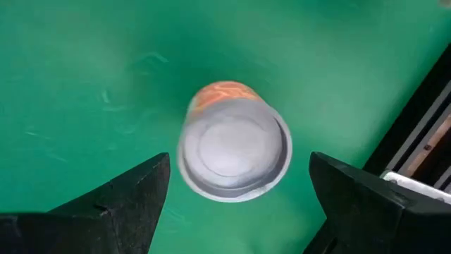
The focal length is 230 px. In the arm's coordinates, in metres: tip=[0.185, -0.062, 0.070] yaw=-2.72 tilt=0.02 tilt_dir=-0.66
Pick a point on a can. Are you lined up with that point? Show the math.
Can: at (234, 176)
Going straight down, the gripper lands at: (235, 115)
Gap right in the picture ≈ -0.004 m
Gap up in the picture ≈ -0.016 m
Picture right, in the arm's axes = (cos(yaw), sin(yaw)) = (cos(-2.72), sin(-2.72)) = (-0.912, -0.409)
Picture up, in the arm's axes = (-sin(yaw), cos(yaw)) = (0.409, -0.912)
Move = gap right * picture right + gap up * picture up = -0.004 * (-0.912, -0.409) + (-0.016) * (0.409, -0.912) = (-0.003, 0.016) m
Goal = tip + move = (0.185, -0.062) + (-0.003, 0.016) = (0.182, -0.046) m
Distance to move = sqrt((-0.003)^2 + 0.016^2) = 0.016 m
Lined up (within 0.02 m)? 0.016 < 0.02, so yes
